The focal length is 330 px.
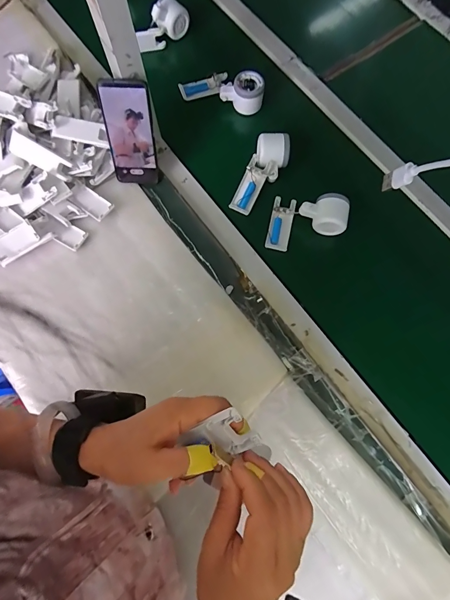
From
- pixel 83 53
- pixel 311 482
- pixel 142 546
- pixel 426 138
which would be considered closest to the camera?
pixel 142 546

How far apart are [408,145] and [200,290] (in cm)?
65.4

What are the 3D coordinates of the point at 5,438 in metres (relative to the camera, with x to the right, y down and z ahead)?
(-0.190, 0.120, 0.289)

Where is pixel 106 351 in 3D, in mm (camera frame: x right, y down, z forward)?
(-195, 86, 551)

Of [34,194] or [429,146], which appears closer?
[34,194]

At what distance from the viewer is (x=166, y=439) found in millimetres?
271

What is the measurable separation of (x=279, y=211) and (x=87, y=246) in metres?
0.35

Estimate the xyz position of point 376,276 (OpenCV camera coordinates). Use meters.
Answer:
(0.381, -0.060, 0.836)

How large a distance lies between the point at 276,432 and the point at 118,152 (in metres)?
0.53

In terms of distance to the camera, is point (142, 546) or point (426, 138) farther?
point (426, 138)

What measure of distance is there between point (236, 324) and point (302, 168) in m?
0.43

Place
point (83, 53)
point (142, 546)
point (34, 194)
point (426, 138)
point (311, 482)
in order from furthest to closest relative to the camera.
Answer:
point (426, 138) → point (83, 53) → point (34, 194) → point (311, 482) → point (142, 546)

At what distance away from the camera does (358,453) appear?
1.673 ft

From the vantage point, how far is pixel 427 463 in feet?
1.66

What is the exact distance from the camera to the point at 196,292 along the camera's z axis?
1.847 feet

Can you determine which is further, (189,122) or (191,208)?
(189,122)

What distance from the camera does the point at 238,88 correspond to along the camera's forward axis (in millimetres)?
640

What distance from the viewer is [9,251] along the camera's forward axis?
1.800 feet

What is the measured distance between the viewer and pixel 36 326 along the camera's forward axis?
55.4 cm

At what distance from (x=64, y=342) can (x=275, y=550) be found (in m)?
0.45

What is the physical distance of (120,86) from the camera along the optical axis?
500mm

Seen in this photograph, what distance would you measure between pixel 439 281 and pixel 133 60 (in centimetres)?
75.9

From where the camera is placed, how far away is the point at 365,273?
2.762 feet
